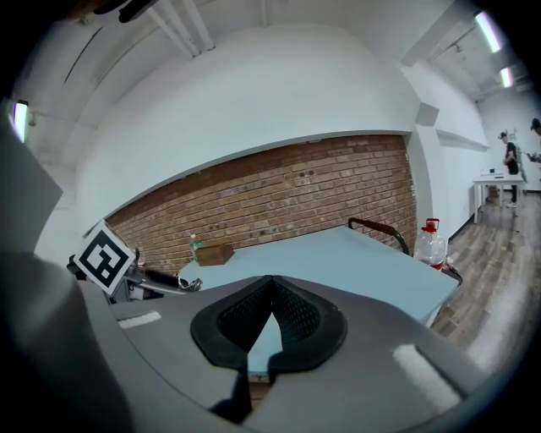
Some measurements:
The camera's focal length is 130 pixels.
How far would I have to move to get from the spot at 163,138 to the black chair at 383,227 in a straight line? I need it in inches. 61.5 inches
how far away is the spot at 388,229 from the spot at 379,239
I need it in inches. 24.6 inches
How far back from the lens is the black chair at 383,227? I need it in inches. 18.0 inches
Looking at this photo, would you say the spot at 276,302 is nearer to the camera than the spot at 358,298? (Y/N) N
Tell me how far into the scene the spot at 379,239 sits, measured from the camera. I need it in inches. 34.6 inches
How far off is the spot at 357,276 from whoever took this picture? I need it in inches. 13.7 inches
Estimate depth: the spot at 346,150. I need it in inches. 32.7 inches
